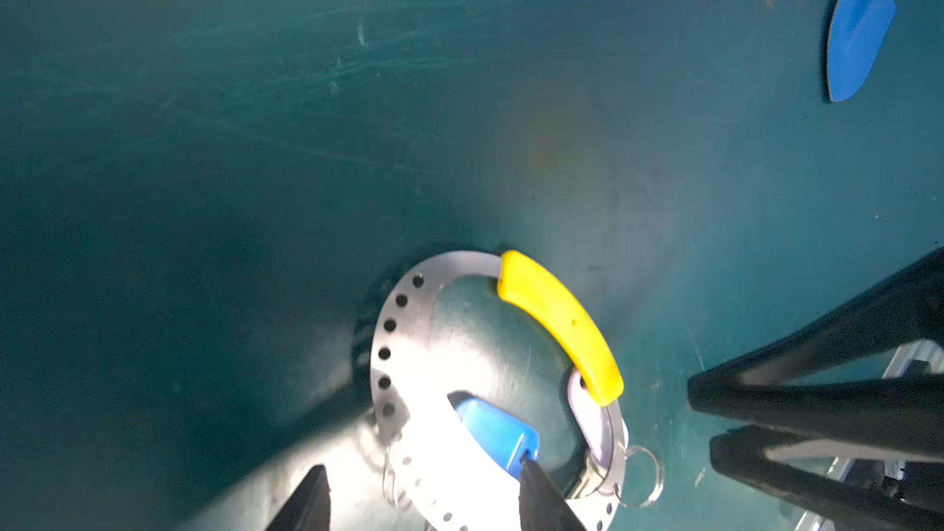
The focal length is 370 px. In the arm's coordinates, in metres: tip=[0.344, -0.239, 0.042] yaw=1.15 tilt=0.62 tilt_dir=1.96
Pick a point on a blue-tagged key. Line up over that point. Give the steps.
Blue-tagged key: pixel (504, 435)
Going straight down, the gripper lands at: (393, 429)
Error right in the picture: about 0.043 m
Error up in the picture: about -0.011 m
Picture right, in the arm's axes = (cos(yaw), sin(yaw)) = (cos(1.15), sin(1.15)) = (0.408, 0.913)
Picture up, in the arm's axes = (-sin(yaw), cos(yaw)) = (-0.913, 0.408)
Move = error right * picture right + error up * picture up = 0.043 * (0.408, 0.913) + (-0.011) * (-0.913, 0.408) = (0.028, 0.035) m
Goal = tip + move = (0.344, -0.239) + (0.028, 0.035) = (0.372, -0.204) m
Length of the move = sqrt(0.028^2 + 0.035^2) = 0.045 m
Lined up already (within 0.02 m)? 0.045 >= 0.02, so no
